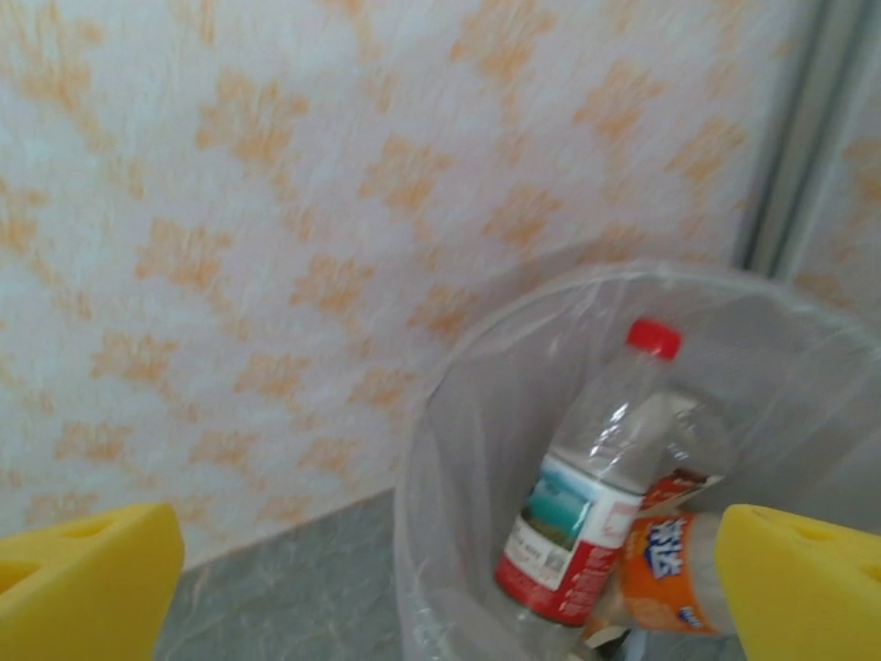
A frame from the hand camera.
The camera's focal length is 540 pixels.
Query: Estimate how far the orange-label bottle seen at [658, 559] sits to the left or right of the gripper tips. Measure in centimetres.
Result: Measured sideways from the fingers, the position of the orange-label bottle seen at [658, 559] is 13.0 cm to the right.
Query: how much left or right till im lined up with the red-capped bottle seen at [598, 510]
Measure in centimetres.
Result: To line the gripper up with the red-capped bottle seen at [598, 510], it needs to move 9.0 cm to the right.
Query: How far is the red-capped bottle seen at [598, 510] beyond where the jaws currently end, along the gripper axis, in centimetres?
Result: Along the gripper's pointing direction, the red-capped bottle seen at [598, 510] lies ahead of the fingertips by 17.0 cm.
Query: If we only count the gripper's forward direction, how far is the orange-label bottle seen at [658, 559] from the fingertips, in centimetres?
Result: Ignoring sideways offset, the orange-label bottle seen at [658, 559] is ahead of the fingertips along the gripper's axis by 16.4 cm.
